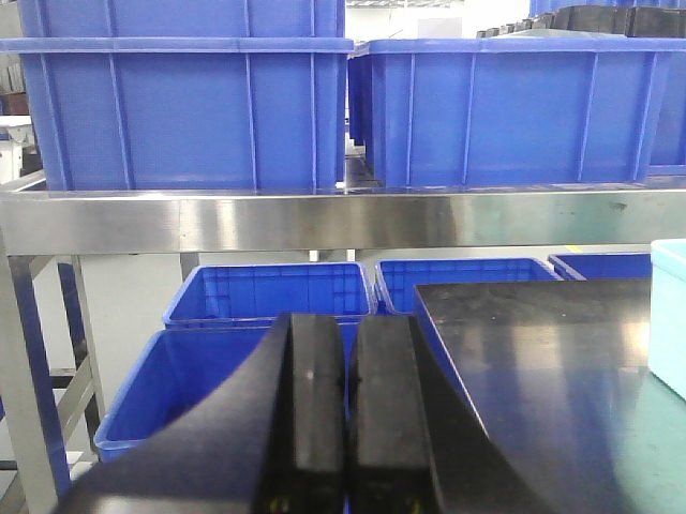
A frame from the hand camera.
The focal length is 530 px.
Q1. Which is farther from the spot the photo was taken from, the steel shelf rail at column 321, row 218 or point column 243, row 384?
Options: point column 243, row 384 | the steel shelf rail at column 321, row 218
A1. the steel shelf rail at column 321, row 218

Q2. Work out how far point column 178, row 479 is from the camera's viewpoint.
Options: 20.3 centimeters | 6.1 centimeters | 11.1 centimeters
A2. 6.1 centimeters

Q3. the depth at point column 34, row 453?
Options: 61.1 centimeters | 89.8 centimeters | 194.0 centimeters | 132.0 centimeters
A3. 61.1 centimeters

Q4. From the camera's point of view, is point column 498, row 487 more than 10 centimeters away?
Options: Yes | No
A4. No

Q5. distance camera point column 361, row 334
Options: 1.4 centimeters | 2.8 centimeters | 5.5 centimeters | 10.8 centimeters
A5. 10.8 centimeters

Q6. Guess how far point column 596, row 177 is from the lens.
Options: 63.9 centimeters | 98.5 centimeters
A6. 63.9 centimeters

